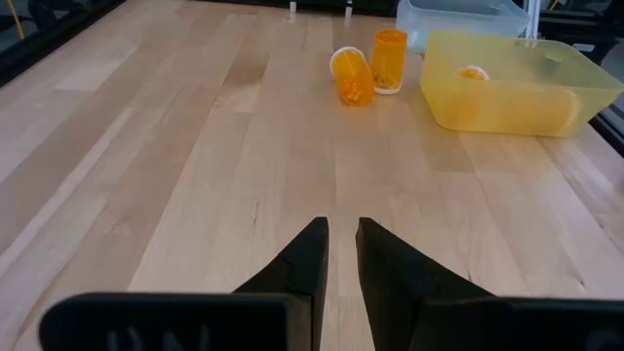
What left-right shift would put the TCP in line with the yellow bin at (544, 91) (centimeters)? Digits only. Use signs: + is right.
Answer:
22.5
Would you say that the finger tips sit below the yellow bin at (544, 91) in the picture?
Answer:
yes
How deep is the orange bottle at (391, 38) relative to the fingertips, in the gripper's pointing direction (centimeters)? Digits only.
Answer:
31.7
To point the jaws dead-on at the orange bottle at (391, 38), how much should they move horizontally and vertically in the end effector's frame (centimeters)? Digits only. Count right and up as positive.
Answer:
[8.1, 8.5]
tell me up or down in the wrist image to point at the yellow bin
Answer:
up
